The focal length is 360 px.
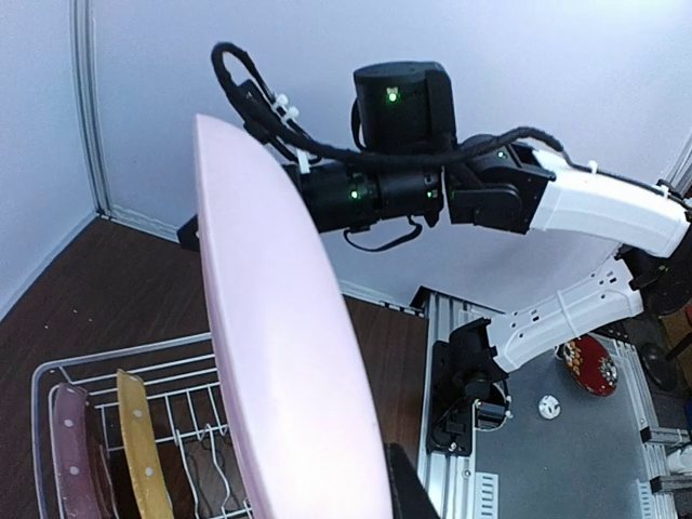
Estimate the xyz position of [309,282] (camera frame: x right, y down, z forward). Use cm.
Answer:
(-0.9, 0.2, 7.3)

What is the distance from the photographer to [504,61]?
392mm

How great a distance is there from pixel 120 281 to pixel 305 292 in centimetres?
61.0

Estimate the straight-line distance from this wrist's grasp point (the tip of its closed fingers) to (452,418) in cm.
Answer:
45.4

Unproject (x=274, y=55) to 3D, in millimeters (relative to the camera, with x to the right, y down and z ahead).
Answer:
(-115, -304, 445)

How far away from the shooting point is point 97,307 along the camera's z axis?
19.22 inches

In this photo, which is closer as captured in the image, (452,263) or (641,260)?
(641,260)

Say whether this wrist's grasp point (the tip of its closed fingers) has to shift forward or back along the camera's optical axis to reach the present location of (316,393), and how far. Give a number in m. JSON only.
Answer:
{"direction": "back", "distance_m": 0.033}

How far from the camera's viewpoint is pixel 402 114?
0.766 ft

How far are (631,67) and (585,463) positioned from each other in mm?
619

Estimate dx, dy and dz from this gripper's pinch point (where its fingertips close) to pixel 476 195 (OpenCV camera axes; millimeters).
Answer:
(86, -108, 156)

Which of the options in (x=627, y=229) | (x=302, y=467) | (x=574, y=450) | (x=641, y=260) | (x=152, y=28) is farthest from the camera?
(x=574, y=450)

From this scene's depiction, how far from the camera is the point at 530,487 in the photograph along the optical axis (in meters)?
0.439

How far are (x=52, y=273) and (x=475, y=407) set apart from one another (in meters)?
0.763

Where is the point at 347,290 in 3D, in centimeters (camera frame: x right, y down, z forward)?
(-1.5, 3.7, 69.8)

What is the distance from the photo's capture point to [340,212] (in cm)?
27.6

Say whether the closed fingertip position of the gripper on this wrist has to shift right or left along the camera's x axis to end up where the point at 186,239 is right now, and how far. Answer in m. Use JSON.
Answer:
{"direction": "left", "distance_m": 0.126}

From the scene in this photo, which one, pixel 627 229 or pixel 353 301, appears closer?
pixel 627 229

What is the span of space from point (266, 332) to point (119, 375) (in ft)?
0.945

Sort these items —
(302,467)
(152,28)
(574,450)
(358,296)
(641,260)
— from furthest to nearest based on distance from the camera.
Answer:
(358,296) → (574,450) → (152,28) → (641,260) → (302,467)

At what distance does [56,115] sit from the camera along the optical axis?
17.99 inches

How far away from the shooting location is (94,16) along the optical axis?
415 millimetres

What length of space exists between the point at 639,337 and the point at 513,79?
7.799ft

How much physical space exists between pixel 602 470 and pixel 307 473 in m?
0.683

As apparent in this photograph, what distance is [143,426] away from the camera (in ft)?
0.759

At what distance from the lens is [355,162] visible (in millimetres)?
259

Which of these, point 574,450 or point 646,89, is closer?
point 646,89
